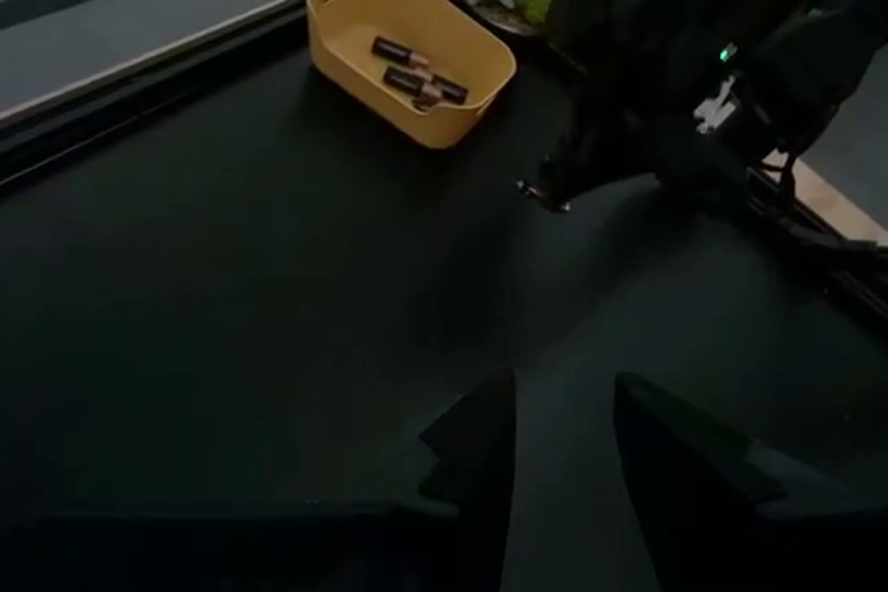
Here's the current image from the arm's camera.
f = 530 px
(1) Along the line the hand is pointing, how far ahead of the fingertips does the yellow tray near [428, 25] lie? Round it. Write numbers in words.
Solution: sixteen inches
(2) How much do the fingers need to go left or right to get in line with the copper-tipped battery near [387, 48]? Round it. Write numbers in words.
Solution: left: five inches
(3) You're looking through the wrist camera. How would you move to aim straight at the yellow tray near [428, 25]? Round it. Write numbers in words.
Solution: left: three inches, up: five inches
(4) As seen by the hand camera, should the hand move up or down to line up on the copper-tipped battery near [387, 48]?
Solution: up
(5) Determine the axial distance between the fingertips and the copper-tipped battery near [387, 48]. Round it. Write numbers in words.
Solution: sixteen inches
